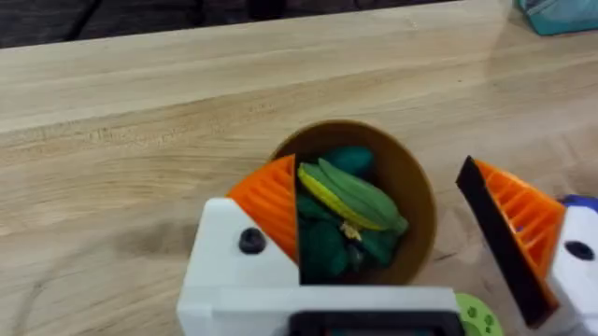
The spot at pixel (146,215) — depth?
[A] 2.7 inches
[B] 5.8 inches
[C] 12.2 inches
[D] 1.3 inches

[C]

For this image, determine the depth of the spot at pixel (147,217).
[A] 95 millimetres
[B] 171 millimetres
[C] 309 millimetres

[C]

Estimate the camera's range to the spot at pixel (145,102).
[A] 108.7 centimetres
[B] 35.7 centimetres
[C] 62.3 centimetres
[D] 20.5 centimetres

[B]

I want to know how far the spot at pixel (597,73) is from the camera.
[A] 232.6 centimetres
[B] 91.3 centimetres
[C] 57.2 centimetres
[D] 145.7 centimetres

[C]

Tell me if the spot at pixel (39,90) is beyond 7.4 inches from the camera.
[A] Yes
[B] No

[A]

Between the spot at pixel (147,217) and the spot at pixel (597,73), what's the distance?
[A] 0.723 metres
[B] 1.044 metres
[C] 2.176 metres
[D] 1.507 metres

[A]

